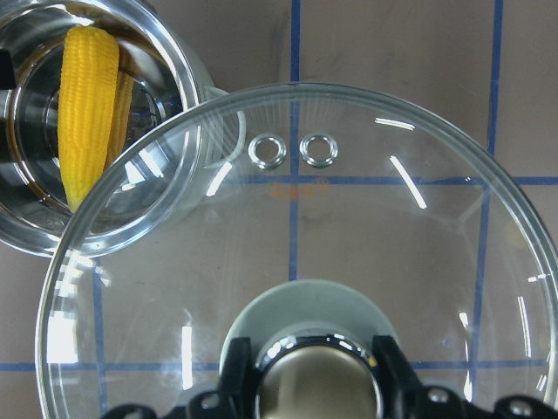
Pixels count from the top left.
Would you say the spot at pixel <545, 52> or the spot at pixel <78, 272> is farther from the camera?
The spot at pixel <545, 52>.
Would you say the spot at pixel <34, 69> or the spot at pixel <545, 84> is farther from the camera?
The spot at pixel <545, 84>.
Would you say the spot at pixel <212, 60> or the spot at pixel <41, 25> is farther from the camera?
The spot at pixel <212, 60>.
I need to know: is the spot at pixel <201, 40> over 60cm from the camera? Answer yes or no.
No.
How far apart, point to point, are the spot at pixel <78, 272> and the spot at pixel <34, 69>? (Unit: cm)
30.1cm.
